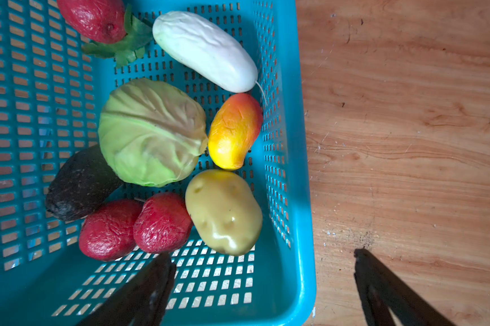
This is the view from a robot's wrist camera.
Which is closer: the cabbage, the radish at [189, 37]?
cabbage

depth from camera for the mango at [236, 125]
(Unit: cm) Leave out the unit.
19.3

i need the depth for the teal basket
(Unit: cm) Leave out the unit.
16.2

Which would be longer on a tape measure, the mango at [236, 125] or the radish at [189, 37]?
radish

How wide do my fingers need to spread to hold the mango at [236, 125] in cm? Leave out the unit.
4.8

